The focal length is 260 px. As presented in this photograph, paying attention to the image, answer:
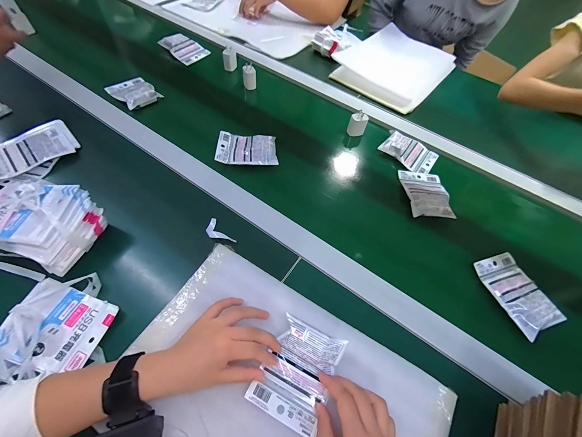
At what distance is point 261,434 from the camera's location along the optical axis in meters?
0.33

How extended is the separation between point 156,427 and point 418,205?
0.54 m

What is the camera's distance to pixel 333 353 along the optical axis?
342 mm

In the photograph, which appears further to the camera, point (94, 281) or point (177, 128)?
point (177, 128)

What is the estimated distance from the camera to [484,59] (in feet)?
3.43

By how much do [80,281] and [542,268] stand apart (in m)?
1.21

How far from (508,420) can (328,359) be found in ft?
0.79

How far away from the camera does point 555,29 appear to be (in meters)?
0.69

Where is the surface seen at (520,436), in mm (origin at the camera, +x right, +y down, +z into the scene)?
(266, 253, 300)

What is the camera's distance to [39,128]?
1.787 feet

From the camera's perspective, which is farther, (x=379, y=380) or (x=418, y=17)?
(x=418, y=17)

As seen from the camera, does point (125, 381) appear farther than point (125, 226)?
No

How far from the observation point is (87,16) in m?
1.06

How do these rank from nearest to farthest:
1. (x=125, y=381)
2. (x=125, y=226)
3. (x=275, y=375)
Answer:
1. (x=125, y=381)
2. (x=275, y=375)
3. (x=125, y=226)

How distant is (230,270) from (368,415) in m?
0.27

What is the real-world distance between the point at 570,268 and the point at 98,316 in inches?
45.35

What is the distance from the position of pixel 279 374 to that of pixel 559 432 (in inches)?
12.03

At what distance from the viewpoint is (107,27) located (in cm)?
114.1

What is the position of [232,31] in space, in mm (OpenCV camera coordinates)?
(-198, -632, 875)

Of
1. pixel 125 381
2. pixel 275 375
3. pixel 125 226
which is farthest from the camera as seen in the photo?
pixel 125 226

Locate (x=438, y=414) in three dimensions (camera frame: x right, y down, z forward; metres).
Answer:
(0.193, 0.255, 0.337)

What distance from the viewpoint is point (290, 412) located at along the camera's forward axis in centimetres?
32.9

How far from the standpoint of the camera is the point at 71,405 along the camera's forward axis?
280 millimetres
